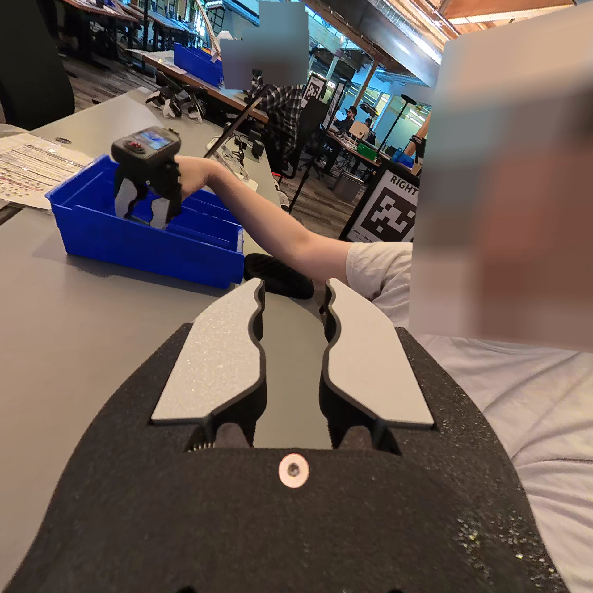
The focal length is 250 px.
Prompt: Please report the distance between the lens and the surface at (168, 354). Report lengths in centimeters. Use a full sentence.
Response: The estimated depth of the surface at (168, 354) from the camera is 8.0 centimeters.

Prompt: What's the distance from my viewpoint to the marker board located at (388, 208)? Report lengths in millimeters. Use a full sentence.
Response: The camera is separated from the marker board located at (388, 208) by 840 millimeters.

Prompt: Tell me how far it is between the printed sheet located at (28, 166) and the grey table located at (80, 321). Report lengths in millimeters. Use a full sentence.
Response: The 3D distance between the printed sheet located at (28, 166) and the grey table located at (80, 321) comes to 433 millimeters.

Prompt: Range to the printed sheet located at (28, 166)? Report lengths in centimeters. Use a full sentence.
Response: The range from the camera to the printed sheet located at (28, 166) is 51.4 centimeters.

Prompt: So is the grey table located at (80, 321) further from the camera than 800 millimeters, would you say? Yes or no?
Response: No.

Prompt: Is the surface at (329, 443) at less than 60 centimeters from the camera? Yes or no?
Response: Yes.

